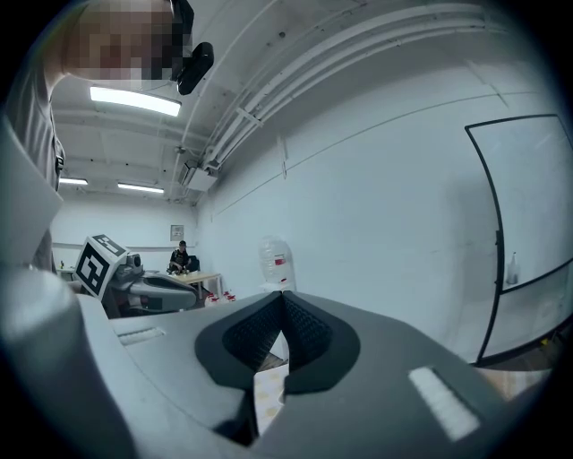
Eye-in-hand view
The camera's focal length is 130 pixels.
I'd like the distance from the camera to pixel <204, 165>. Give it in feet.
Around 7.1 feet.
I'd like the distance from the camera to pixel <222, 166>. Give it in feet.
Around 9.7 feet.
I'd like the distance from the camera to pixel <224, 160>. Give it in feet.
Around 6.5 feet.
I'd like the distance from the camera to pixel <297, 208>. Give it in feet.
Around 4.5 feet.
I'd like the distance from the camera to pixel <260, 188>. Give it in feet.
Around 6.0 feet.
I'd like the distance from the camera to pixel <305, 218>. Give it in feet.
Around 4.3 feet.
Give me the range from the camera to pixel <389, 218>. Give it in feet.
That's 2.7 feet.
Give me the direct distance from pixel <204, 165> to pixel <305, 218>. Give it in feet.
Roughly 7.1 feet in a straight line.
